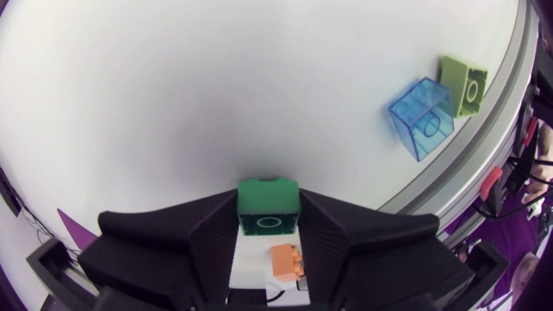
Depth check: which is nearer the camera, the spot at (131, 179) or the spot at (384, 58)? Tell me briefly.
It looks like the spot at (384, 58) is nearer.
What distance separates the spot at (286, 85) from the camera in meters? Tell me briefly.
0.083 m, roughly.
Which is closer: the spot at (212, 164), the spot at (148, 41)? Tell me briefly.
The spot at (148, 41), it seems.
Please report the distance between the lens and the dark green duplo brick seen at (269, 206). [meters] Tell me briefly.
Depth: 0.090 m.
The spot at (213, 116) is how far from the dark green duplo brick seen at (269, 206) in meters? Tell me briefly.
I get 0.050 m.
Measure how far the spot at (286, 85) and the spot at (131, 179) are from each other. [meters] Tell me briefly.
It's about 0.119 m.
